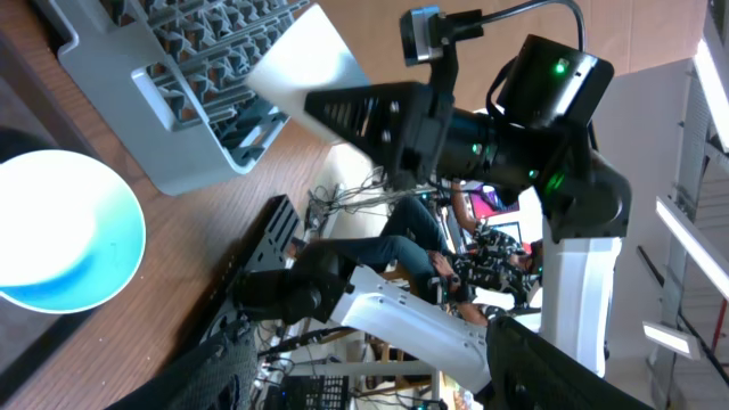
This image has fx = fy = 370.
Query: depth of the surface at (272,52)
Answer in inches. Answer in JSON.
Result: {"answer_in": 10.0}
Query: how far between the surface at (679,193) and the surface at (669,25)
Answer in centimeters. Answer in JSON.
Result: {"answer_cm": 367.2}
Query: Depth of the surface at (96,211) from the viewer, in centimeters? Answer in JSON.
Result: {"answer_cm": 32.0}
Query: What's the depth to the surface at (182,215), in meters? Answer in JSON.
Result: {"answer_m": 0.432}
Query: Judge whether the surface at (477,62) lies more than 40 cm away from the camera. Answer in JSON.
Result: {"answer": true}
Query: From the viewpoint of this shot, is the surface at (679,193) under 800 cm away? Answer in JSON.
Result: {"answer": true}
